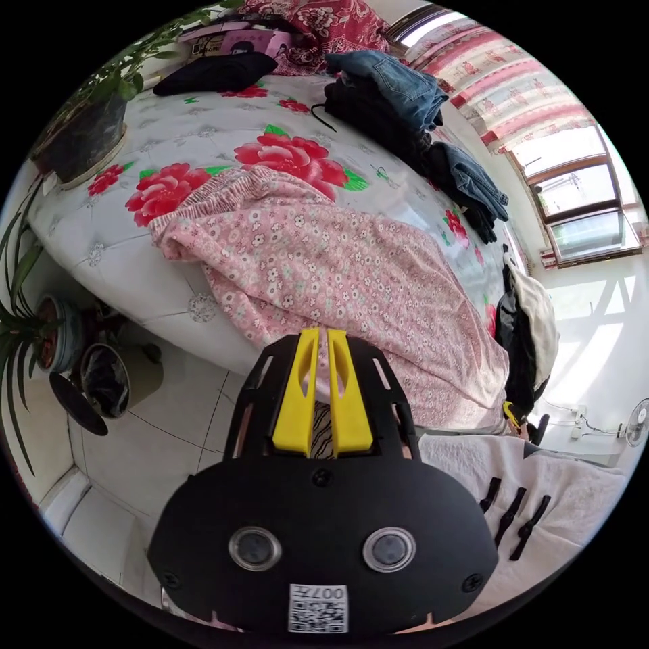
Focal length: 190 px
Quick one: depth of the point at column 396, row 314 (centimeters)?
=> Close to 27 cm.
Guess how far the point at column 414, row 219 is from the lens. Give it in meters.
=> 0.36 m from the camera.
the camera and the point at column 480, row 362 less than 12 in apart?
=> no
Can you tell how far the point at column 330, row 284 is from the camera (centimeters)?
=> Looks like 22 cm.
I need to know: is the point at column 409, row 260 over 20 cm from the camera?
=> yes
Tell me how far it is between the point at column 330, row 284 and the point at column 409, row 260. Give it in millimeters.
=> I get 159 mm.
